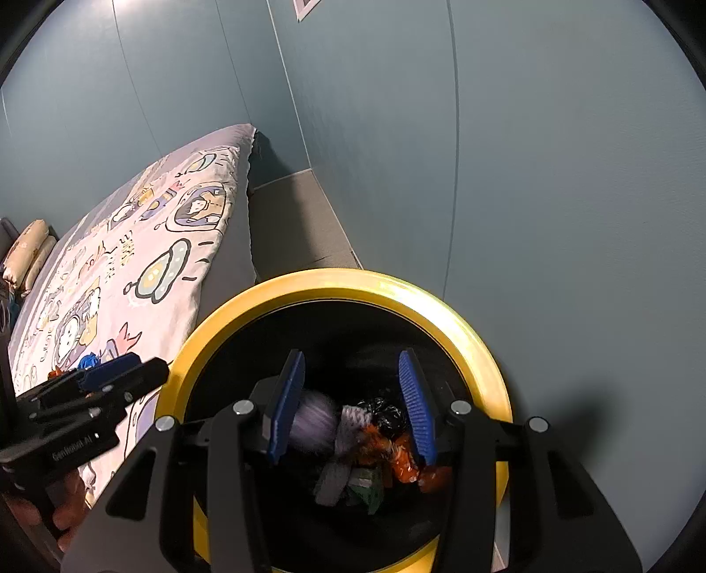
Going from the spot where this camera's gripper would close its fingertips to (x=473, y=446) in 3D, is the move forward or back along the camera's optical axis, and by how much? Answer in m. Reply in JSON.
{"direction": "back", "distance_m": 0.070}

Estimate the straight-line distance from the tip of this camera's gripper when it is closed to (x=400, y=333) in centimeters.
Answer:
10.7

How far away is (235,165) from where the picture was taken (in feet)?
2.706

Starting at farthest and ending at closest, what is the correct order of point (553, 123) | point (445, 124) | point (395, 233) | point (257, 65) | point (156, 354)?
point (257, 65) > point (395, 233) > point (156, 354) > point (445, 124) > point (553, 123)

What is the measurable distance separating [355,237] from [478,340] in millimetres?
791

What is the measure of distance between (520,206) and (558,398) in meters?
0.163

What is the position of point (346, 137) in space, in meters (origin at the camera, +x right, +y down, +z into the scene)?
(-0.015, -0.348, 0.563)

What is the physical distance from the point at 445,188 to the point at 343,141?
440 mm

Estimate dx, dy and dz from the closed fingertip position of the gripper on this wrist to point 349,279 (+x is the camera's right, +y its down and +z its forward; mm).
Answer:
(-3, -43, 101)

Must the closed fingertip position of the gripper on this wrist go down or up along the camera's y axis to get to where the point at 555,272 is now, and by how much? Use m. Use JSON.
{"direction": "up", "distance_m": 0.046}

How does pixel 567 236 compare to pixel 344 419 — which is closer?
pixel 567 236

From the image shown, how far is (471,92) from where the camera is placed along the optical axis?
0.152m

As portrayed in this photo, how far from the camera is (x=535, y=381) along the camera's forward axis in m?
0.200

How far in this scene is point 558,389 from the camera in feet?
0.544

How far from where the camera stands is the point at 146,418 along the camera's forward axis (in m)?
0.225

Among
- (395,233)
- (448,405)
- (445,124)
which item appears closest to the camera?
(448,405)

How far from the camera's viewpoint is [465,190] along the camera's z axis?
0.736 ft

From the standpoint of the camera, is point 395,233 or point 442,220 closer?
point 442,220

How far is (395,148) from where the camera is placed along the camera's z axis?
33.6 cm

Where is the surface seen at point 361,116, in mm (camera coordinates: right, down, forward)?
(16, -297, 405)

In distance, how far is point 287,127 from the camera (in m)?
1.371

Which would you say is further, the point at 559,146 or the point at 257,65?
the point at 257,65

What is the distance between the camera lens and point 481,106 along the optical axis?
5.95 inches

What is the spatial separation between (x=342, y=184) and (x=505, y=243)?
2.351ft

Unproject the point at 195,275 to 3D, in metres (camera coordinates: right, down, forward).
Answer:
(-0.256, -0.018, 0.392)

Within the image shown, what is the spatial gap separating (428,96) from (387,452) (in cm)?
40.5

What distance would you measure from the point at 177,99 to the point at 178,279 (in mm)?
1386
